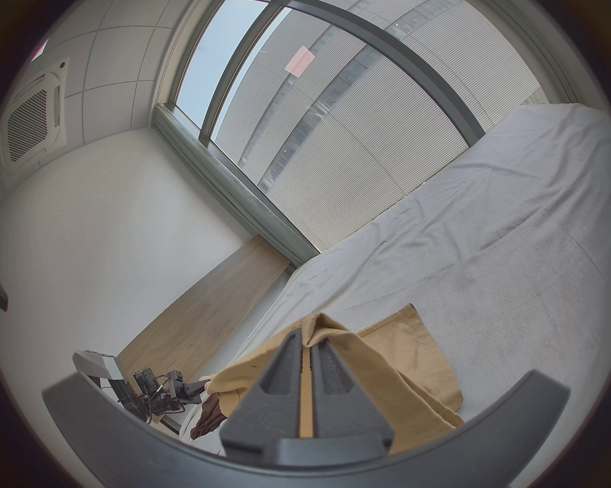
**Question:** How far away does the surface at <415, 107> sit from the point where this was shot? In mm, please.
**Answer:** About 656 mm from the camera.

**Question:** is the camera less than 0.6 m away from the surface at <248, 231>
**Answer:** nope

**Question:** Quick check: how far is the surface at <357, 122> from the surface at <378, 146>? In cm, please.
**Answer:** The distance is about 20.1 cm.

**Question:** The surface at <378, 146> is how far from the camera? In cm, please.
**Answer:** I'd estimate 86.3 cm.

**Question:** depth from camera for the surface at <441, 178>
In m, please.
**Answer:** Depth: 0.591 m.

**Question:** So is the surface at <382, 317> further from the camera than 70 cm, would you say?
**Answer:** nope

